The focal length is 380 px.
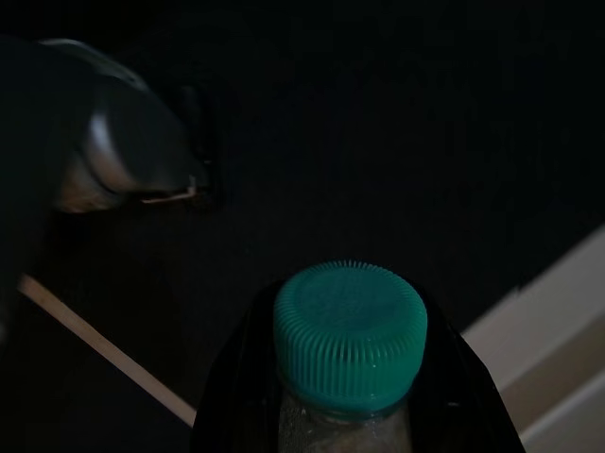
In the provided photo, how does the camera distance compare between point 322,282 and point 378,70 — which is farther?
point 378,70

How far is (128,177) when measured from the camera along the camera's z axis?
25.6cm

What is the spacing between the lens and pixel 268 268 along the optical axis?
24.47 inches

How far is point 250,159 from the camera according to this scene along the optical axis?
1.899 ft

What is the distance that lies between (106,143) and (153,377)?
555 mm

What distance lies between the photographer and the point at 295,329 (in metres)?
0.07

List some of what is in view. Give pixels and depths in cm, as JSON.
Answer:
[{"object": "teal ribbed cap", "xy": [349, 326], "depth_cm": 6.7}]

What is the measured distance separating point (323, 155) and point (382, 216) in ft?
0.45

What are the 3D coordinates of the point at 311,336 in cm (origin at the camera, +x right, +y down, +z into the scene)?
(0.1, 2.0, 6.6)

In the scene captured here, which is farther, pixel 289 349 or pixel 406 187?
pixel 406 187

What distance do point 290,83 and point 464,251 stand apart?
0.39 m

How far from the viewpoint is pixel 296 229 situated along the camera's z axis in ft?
2.00

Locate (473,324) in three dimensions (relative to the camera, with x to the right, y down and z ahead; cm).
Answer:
(29.0, 17.6, 65.7)

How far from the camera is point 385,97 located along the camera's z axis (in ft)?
1.88

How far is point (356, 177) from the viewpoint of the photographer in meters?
0.60

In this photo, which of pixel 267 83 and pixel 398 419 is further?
pixel 267 83

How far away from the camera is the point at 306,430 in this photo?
0.07 meters

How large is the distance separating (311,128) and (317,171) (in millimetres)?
65
